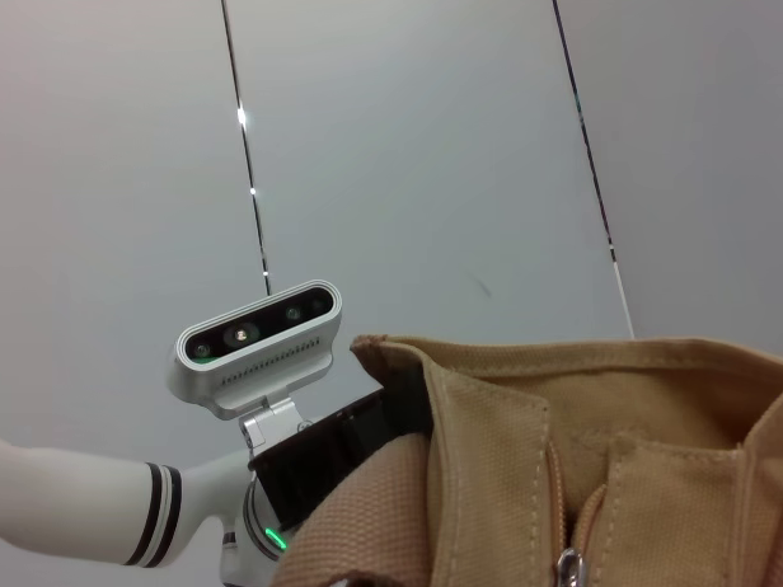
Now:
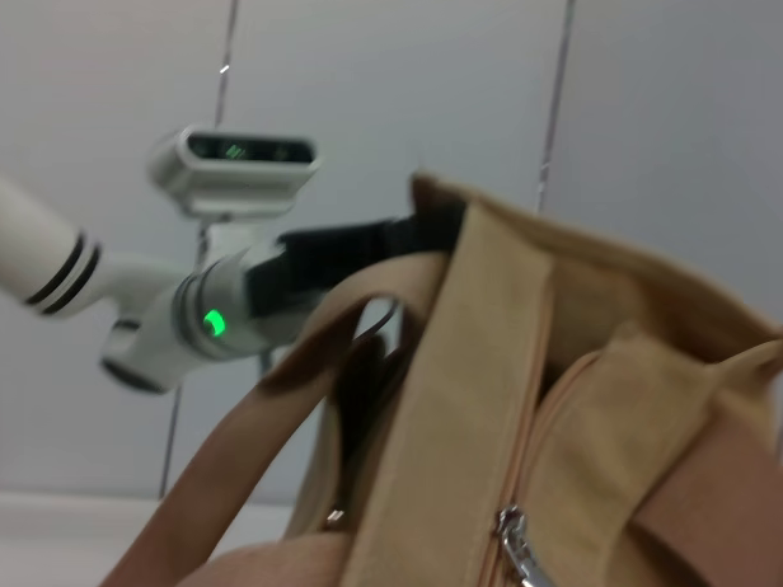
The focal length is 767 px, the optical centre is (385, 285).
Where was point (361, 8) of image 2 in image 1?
[361, 179]
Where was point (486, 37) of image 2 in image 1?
[489, 159]
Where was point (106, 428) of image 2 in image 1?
out of view
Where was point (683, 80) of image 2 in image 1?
[700, 122]
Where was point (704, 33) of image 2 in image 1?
[701, 71]
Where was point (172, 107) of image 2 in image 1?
hidden
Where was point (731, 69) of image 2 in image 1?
[744, 92]
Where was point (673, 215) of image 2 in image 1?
[752, 255]
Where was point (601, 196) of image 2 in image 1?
[669, 263]
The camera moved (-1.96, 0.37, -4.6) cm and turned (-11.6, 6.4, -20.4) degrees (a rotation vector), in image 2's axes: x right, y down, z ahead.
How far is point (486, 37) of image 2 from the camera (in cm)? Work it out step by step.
Match in image 1: (489, 159)
Lens distortion: small
Corrected for the turn = (489, 159) rotated by (11.6, -6.4, 20.4) degrees = (474, 29)
Disparity in x = 474 - 486 = -12 px
Pixels from centre = 474 - 385 = 89 px
Depth = (focal length * move right - pixels from centre * move ahead) / disparity = (767 * (-1.96) - 89 * (-4.6)) / (-12) = (-1503.32 - (-409.4)) / (-12) = -1093.92 / (-12) = 91.2 cm
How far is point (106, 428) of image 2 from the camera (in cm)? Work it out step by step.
Match in image 1: out of view, so can't triangulate
Depth by eye ~ 84.9 cm
